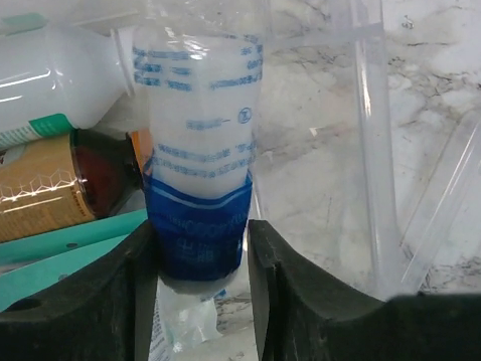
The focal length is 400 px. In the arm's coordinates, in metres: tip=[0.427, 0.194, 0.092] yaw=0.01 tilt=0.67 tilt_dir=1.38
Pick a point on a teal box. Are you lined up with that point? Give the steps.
Teal box: pixel (33, 248)
Going straight down, the gripper lands at: (204, 226)
Offset right in the image ≈ -0.070 m
Offset up in the image ≈ -0.017 m
Image right, in the arm's axes = (cos(yaw), sin(yaw)) = (cos(0.01), sin(0.01)) = (1.000, 0.010)
Image up, in the arm's axes = (-sin(yaw), cos(yaw)) = (-0.010, 1.000)
Move = offset right × image right + offset up × image up = -0.070 × (1.000, 0.010) + (-0.017) × (-0.010, 1.000) = (-0.070, -0.018) m
Goal = tip + move = (0.427, 0.194) + (-0.070, -0.018) = (0.357, 0.176) m
Length of the move = √((-0.070)² + (-0.018)²) = 0.072 m
Lined up (within 0.02 m)? 0.072 ≥ 0.02, so no
